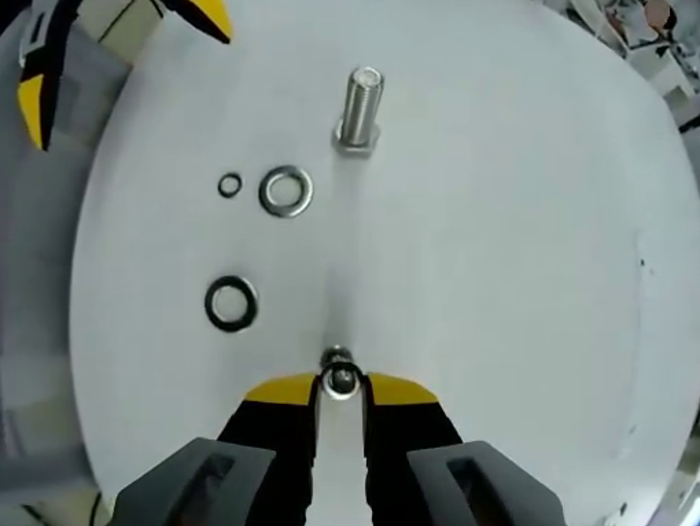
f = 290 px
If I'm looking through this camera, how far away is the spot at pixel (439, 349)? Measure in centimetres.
About 18.1 cm.
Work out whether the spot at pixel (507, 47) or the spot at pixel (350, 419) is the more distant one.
The spot at pixel (507, 47).
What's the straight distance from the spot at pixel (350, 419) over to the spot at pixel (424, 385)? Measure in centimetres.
About 5.3 cm.
